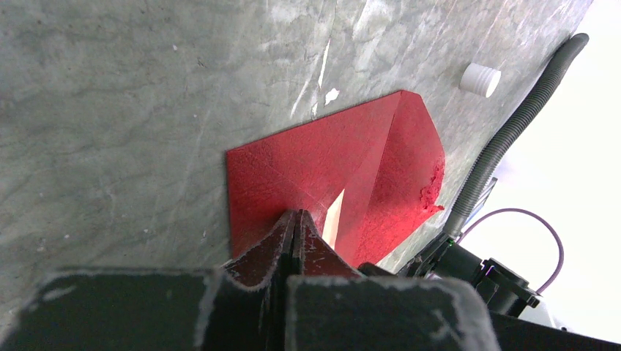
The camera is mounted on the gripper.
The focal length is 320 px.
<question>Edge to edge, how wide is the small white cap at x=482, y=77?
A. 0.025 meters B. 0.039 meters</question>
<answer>A</answer>
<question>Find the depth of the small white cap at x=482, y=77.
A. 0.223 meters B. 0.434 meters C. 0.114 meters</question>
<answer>A</answer>
